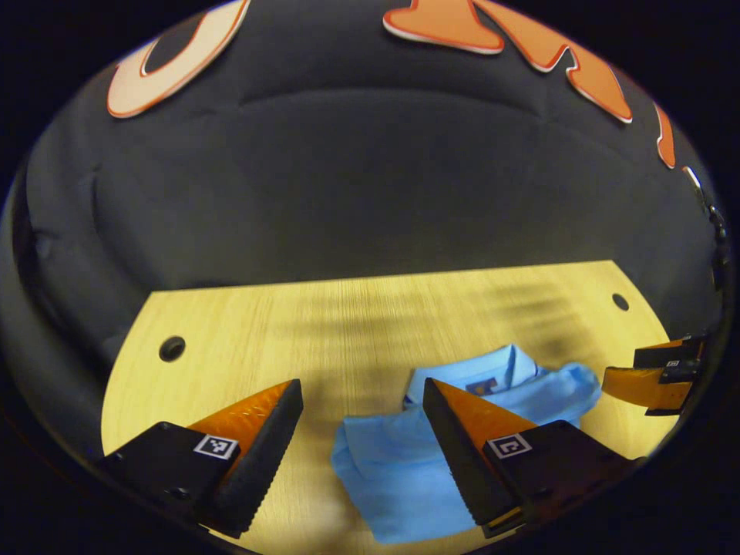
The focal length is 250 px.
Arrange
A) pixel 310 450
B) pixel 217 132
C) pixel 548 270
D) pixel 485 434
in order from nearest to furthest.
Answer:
pixel 485 434 < pixel 217 132 < pixel 310 450 < pixel 548 270

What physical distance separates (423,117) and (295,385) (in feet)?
0.858

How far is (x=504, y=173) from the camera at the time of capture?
22.5cm

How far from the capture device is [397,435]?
0.666 ft

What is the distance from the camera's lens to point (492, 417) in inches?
3.36

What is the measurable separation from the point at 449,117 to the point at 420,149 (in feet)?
0.162

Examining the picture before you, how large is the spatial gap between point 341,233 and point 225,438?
0.860 ft

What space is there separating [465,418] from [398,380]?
0.186 m

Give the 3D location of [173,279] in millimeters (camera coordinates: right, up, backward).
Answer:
(-339, -1, -327)

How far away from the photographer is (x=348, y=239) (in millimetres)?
297

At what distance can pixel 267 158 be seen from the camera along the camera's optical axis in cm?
20.2

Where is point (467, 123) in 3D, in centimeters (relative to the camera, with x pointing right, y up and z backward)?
(9.5, 16.8, -18.0)

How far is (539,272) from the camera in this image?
1.174 ft

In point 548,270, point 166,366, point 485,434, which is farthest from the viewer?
point 548,270

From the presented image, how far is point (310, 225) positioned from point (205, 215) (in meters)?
0.134

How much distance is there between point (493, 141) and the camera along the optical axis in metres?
0.193

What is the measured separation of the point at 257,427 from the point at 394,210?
0.257 metres

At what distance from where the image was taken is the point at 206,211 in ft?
0.782

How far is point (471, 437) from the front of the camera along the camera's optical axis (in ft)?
0.237

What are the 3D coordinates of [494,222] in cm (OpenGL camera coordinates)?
(16.1, 8.1, -28.3)

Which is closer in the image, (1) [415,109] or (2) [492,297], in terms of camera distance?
(1) [415,109]

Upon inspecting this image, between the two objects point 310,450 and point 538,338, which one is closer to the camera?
point 310,450

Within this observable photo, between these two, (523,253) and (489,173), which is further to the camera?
(523,253)
